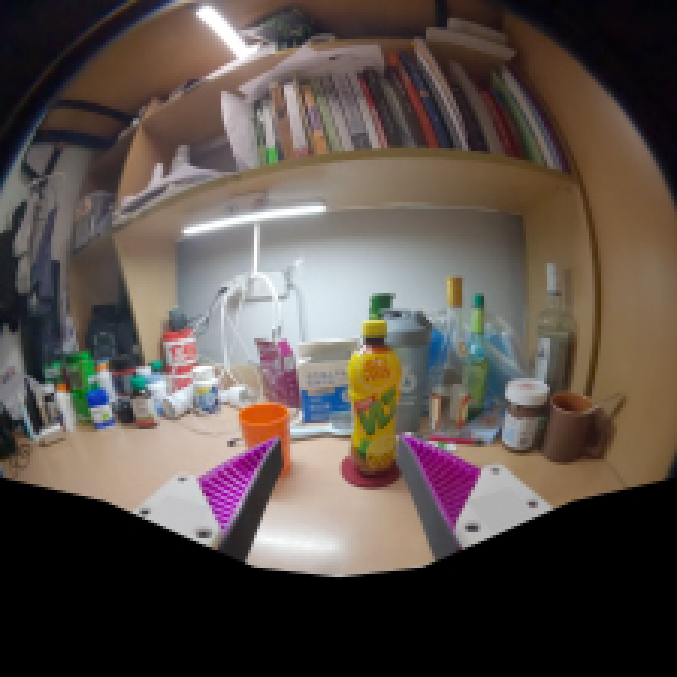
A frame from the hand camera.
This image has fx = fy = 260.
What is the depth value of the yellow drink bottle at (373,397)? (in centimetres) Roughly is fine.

31 cm

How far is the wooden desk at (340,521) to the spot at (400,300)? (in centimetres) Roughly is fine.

58 cm

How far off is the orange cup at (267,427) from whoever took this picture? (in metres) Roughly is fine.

0.32 m

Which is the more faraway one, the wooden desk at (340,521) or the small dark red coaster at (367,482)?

the small dark red coaster

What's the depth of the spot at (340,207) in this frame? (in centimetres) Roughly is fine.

55 cm

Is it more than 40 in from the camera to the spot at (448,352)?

no

